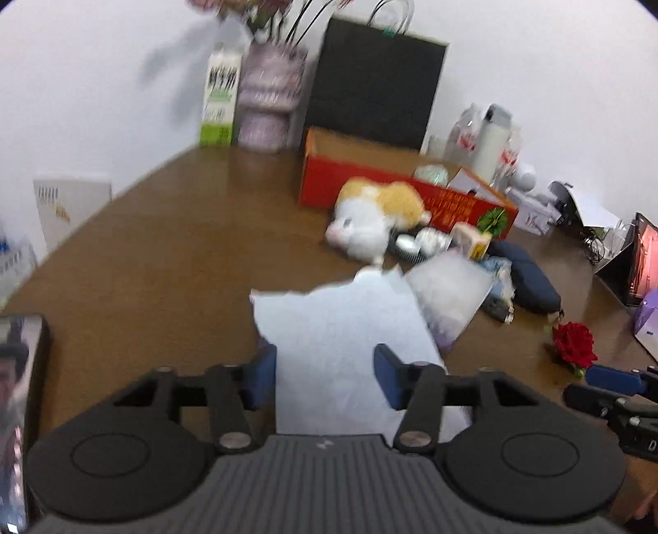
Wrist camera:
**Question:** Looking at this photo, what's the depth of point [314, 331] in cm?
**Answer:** 20.4

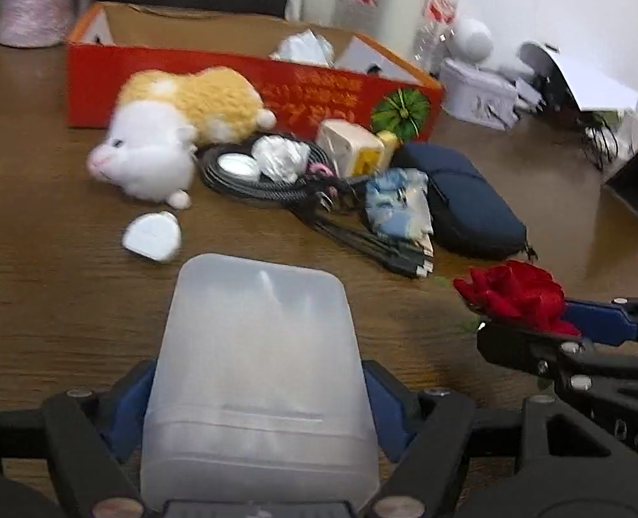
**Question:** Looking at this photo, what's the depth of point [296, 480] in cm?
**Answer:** 9.9

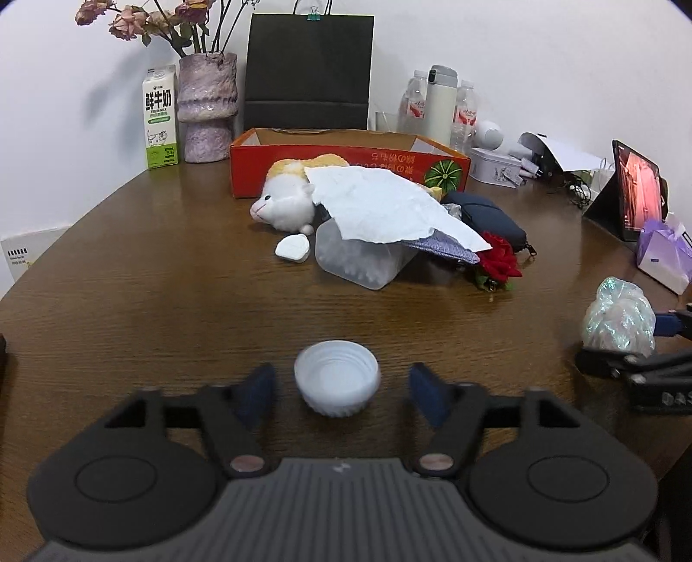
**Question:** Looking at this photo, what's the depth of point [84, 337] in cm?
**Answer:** 17.0

